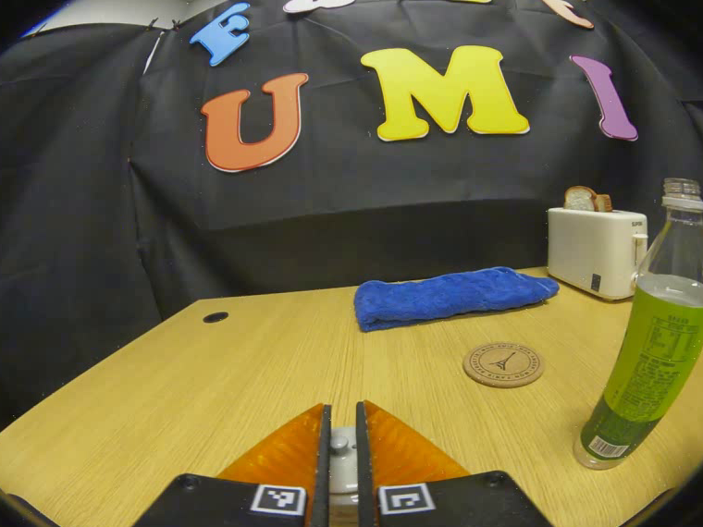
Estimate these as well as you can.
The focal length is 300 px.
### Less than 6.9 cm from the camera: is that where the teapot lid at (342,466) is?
No

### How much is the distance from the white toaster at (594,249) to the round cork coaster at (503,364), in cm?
31.6 cm

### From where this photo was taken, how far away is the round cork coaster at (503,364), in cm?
25.6 cm

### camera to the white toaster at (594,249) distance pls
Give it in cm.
37.3 cm

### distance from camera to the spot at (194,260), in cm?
72.3 cm

